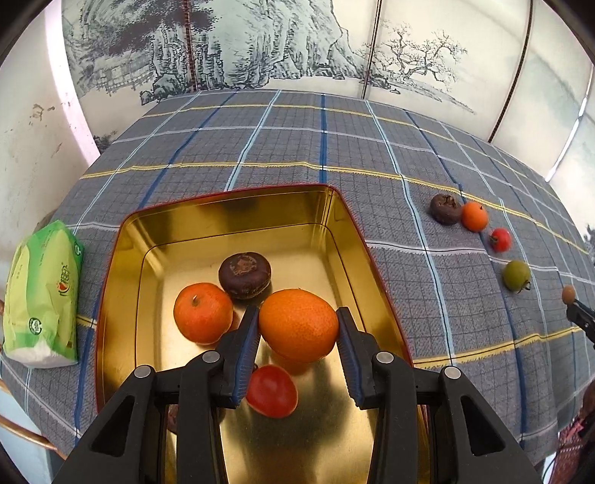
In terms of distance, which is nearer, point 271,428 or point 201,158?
point 271,428

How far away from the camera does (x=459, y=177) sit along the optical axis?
0.31 metres

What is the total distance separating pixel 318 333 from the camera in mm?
95

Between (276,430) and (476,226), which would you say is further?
(476,226)

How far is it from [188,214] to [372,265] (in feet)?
0.47

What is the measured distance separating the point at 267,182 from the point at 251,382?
7.97 inches

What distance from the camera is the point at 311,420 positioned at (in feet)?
0.39

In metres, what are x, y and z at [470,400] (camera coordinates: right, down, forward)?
(0.056, 0.050, 0.046)

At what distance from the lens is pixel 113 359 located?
0.10m

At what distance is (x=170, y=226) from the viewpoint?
17.4 cm

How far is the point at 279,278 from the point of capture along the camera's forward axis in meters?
0.18

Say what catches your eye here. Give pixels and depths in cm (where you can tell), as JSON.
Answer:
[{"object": "green tissue pack", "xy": [41, 295]}, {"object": "gold tin", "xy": [235, 211], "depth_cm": 18.2}, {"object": "red fruit", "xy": [272, 390], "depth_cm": 10.8}, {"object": "large orange", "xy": [299, 324], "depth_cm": 9.4}, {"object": "small tangerine", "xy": [203, 312], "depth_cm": 12.9}, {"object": "dark brown fruit", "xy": [245, 274], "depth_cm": 15.6}]

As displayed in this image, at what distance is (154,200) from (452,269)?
0.33 meters

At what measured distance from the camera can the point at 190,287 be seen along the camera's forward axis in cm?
13.8

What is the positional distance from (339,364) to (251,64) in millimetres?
687

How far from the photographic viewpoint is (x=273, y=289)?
0.576 feet

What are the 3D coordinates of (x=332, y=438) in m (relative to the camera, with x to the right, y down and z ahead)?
(0.023, 0.128, 0.112)

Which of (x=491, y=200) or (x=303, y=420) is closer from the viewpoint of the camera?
(x=303, y=420)
